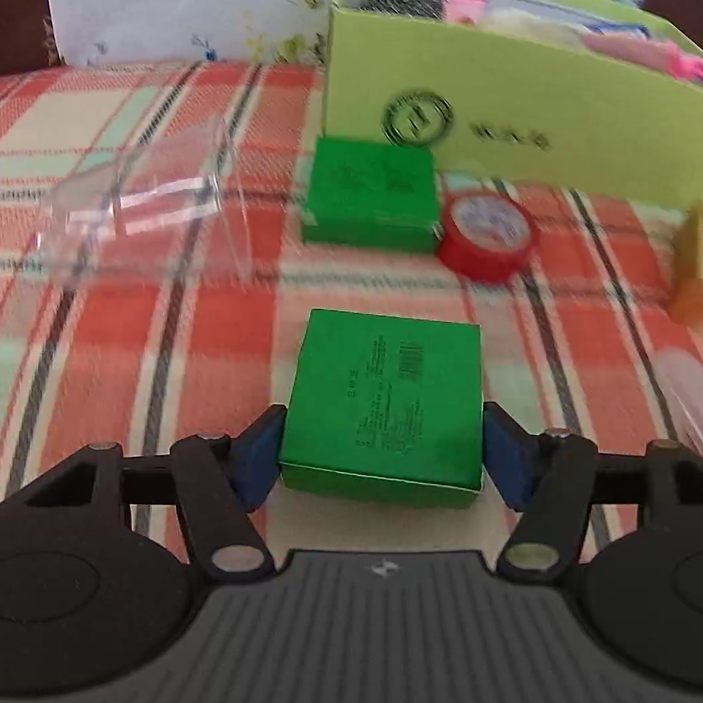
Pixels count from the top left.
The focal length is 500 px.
I'd like to know the width of the red tape roll. [cm] A rough figure will do. Answer: 4cm.
how far away is the red tape roll from the camera in this shot
[cm] A rough figure will do. Answer: 22cm.
What depth does the camera see the light green open box at, in cm? A rough figure will do. Answer: 24cm.
From the red tape roll at (488, 227), how far is the light green open box at (525, 120), in cm? A rough figure will do. Answer: 7cm.
